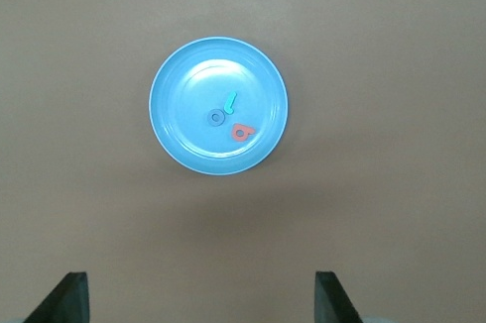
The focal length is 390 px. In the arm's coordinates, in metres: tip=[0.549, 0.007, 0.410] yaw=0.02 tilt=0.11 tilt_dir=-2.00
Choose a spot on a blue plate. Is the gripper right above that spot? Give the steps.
Blue plate: at (218, 98)
Where the gripper would land: (234, 124)
Offset right in the picture ≈ -0.022 m
Offset up in the picture ≈ 0.037 m
Picture right, in the arm's axes = (cos(yaw), sin(yaw)) = (cos(0.02), sin(0.02)) = (1.000, 0.020)
Picture up, in the arm's axes = (-sin(yaw), cos(yaw)) = (-0.020, 1.000)
Move = offset right · picture right + offset up · picture up = -0.022 · (1.000, 0.020) + 0.037 · (-0.020, 1.000) = (-0.023, 0.037) m
New position = tip + move = (0.549, 0.007) + (-0.023, 0.037) = (0.526, 0.044) m
Distance to move = √((-0.023)² + 0.037²) = 0.044 m
Lined up (within 0.02 m)? 0.044 ≥ 0.02, so no
